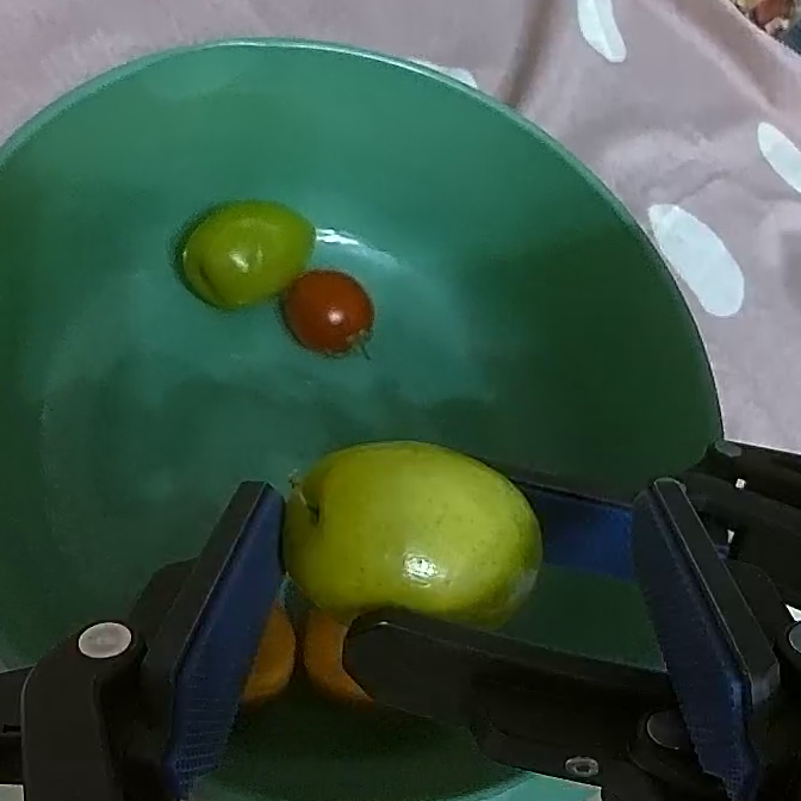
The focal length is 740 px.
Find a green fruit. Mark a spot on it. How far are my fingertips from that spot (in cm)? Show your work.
Where the fingertips would meet: pixel (461, 498), depth ~ 13.1 cm
Green fruit: pixel (399, 522), depth ~ 10.7 cm
Ahead = object depth - fingertip depth = 10.7 - 13.1 = -2.4 cm
Right of the fingertips ~ -0.9 cm
Down from the fingertips ~ -0.2 cm
Straight-line distance = sqrt(ahead**2 + right**2 + down**2) = sqrt((-2.4)**2 + (-0.9)**2 + (-0.2)**2) = 2.6 cm
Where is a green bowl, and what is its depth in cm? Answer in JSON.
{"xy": [88, 415], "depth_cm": 19.7}
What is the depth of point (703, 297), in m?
0.361
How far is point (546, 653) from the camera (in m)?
0.095
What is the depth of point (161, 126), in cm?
20.0
